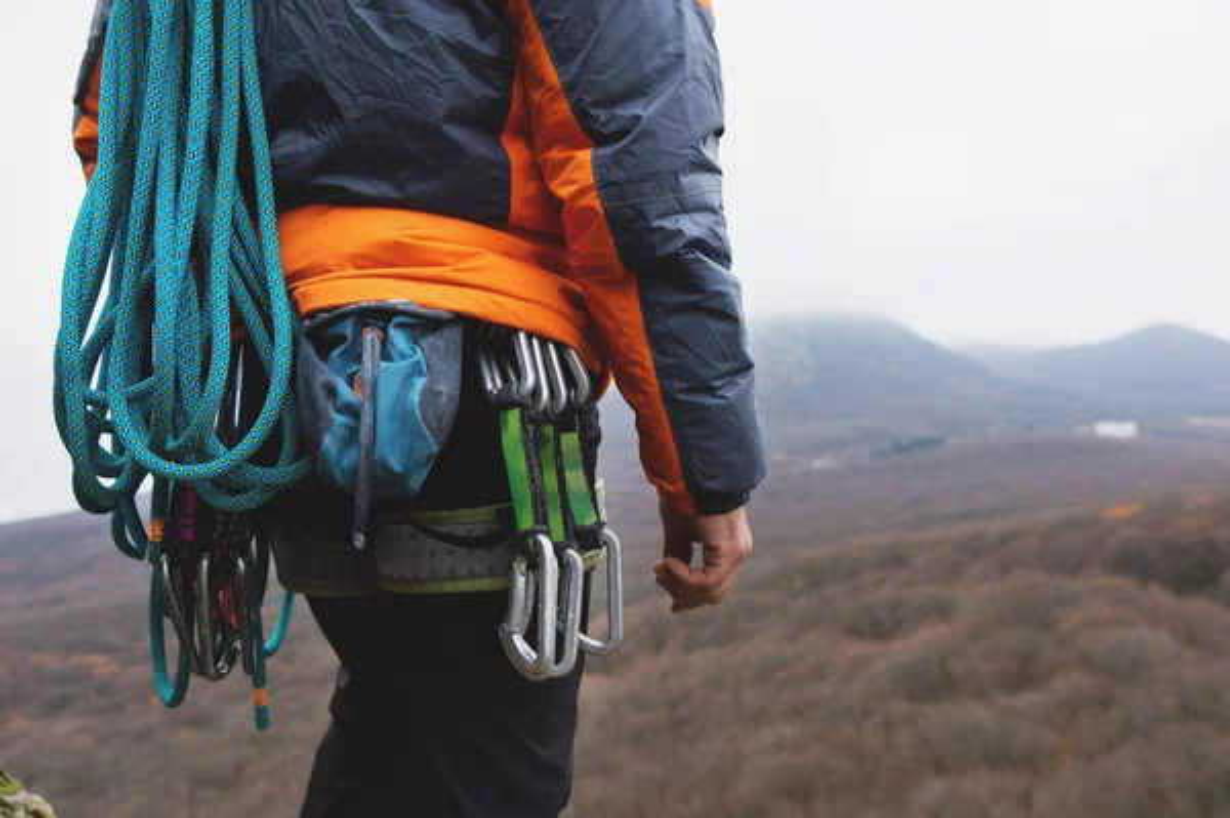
What distance separates the spot at (398, 121) from the silver carabiner located at (523, 611)? I need it in cm. Format: JSON

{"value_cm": 34.6}

Check whether the distance from the camera to the spot at (380, 353) exceeds 50 cm. Format: JSON

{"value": true}

If I'm looking through this camera, how far away is the spot at (398, 121)? I need it in cm. Format: JSON

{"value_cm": 70.2}

Let me know the depth of the silver carabiner located at (523, 611). I need it in cm. Format: JSON

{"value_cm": 72.3}

Camera distance of the spot at (509, 570)? I need it in cm. Format: JSON

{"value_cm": 74.6}

What's the depth to the spot at (607, 292)? I need it in cm. Format: JSON

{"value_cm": 74.6}

